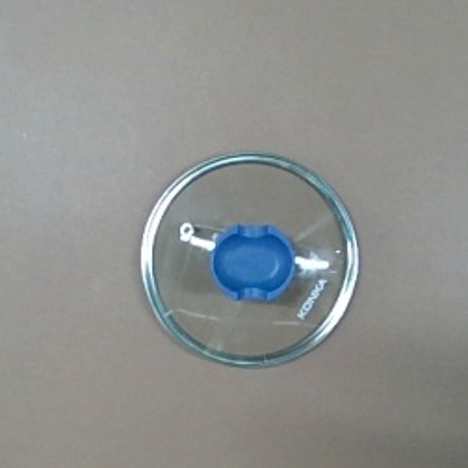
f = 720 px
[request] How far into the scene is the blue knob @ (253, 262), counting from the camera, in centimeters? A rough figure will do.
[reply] 53 cm.
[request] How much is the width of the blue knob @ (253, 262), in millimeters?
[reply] Somewhere near 61 mm.
